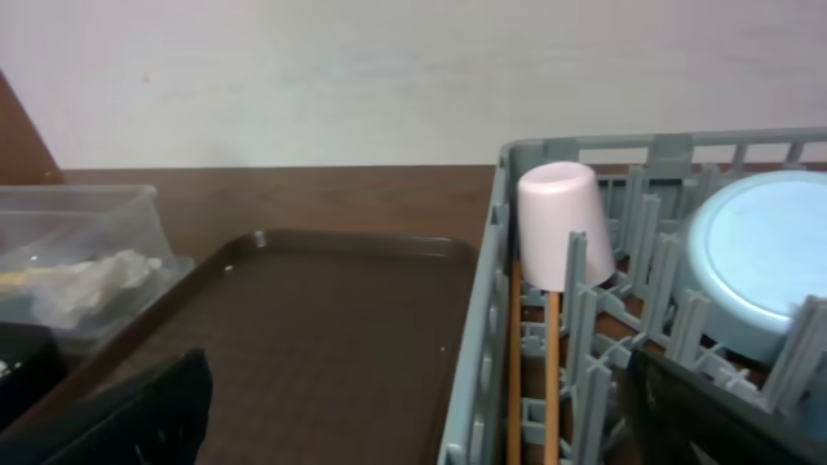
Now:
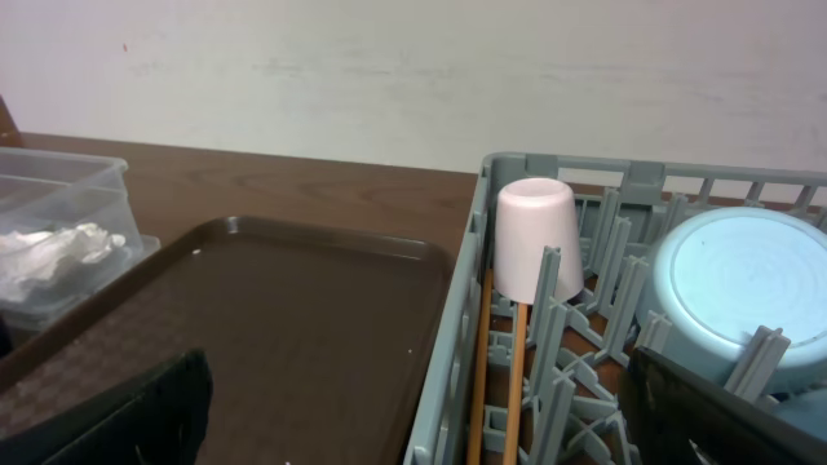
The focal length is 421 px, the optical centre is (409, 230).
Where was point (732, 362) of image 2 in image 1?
[781, 335]
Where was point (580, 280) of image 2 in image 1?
[611, 263]
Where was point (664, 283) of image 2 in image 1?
[700, 259]
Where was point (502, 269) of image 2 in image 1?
[528, 259]
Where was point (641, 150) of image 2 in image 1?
[666, 123]
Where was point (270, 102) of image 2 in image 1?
[287, 116]
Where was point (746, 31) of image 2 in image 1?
out of view
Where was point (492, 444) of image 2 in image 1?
[532, 437]
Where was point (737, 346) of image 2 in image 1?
[785, 319]
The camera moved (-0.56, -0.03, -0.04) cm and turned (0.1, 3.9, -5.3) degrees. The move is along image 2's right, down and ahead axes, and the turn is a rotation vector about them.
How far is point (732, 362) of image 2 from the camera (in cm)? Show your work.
Match in image 1: (781, 335)
Lens distortion: small
Without the rotation = (781, 335) rotated by (-0.1, -3.9, 5.3) degrees = (723, 361)
Shift in x = 723 - 732 = -9 px, too small to triangulate
Depth ≈ 23.6 cm
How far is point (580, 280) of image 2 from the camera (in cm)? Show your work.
Match in image 1: (611, 263)
Lens distortion: small
Without the rotation = (611, 263) rotated by (-0.1, -3.9, 5.3) degrees = (573, 279)
Shift in x = 573 - 580 = -7 px, too small to triangulate
Depth ≈ 34.5 cm
